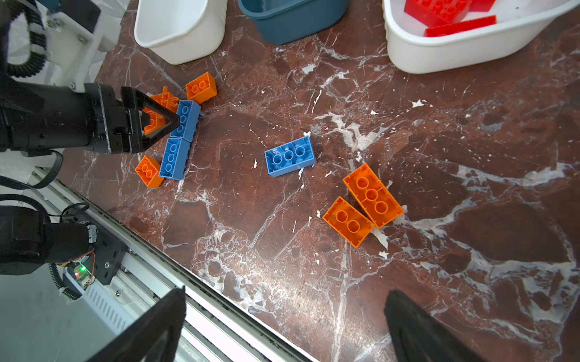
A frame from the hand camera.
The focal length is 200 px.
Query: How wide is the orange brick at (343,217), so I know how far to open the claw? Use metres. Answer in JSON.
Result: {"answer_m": 0.032}
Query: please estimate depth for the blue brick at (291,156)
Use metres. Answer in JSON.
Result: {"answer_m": 0.283}
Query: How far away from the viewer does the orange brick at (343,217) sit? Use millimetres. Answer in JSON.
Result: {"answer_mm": 236}
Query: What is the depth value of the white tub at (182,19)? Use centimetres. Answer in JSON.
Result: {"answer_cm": 43.3}
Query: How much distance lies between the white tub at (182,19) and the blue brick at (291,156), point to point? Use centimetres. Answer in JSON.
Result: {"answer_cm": 39.6}
